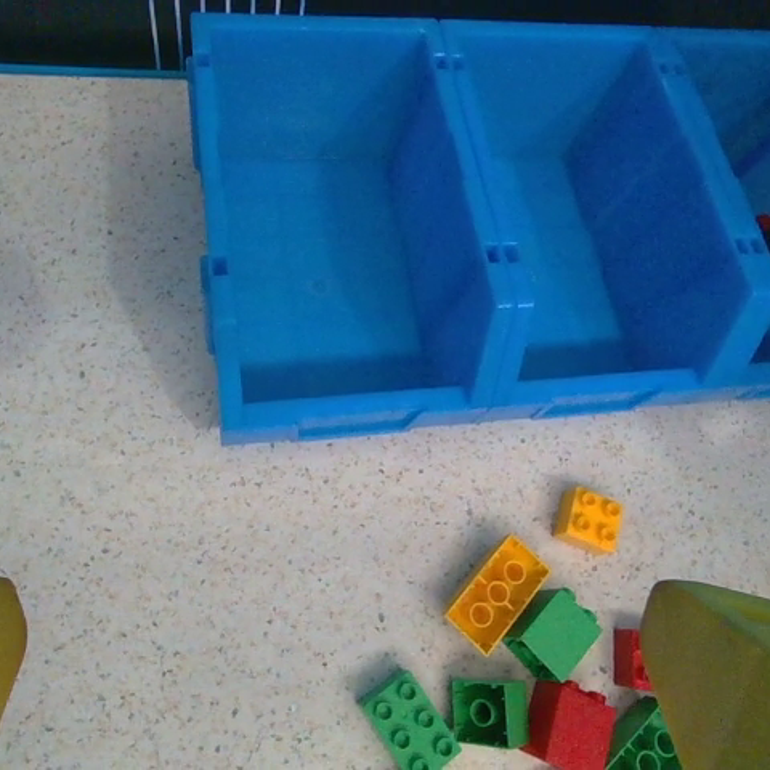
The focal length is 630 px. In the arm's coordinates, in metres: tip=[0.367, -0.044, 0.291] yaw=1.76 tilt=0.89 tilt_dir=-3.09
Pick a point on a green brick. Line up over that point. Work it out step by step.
Green brick: at (419, 738)
Where the gripper would land: (246, 641)
Gap right in the picture ≈ 0.091 m
Gap up in the picture ≈ -0.047 m
Picture right, in the arm's axes = (cos(yaw), sin(yaw)) = (cos(1.76), sin(1.76)) = (-0.188, 0.982)
Picture up, in the arm's axes = (-sin(yaw), cos(yaw)) = (-0.982, -0.188)
Move = gap right * picture right + gap up * picture up = 0.091 * (-0.188, 0.982) + (-0.047) * (-0.982, -0.188) = (0.029, 0.098) m
New position = tip + move = (0.367, -0.044) + (0.029, 0.098) = (0.396, 0.054) m
Length of the move = sqrt(0.029^2 + 0.098^2) = 0.102 m
Already lined up (within 0.02 m)? 0.102 >= 0.02, so no
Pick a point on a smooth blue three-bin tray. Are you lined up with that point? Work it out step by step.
Smooth blue three-bin tray: at (475, 220)
Where the gripper would land: (246, 641)
Gap right in the picture ≈ 0.106 m
Gap up in the picture ≈ 0.208 m
Picture right, in the arm's axes = (cos(yaw), sin(yaw)) = (cos(1.76), sin(1.76)) = (-0.188, 0.982)
Picture up, in the arm's axes = (-sin(yaw), cos(yaw)) = (-0.982, -0.188)
Move = gap right * picture right + gap up * picture up = 0.106 * (-0.188, 0.982) + 0.208 * (-0.982, -0.188) = (-0.224, 0.065) m
New position = tip + move = (0.367, -0.044) + (-0.224, 0.065) = (0.143, 0.021) m
Length of the move = sqrt((-0.224)^2 + 0.065^2) = 0.233 m
Lined up (within 0.02 m)? 0.233 >= 0.02, so no
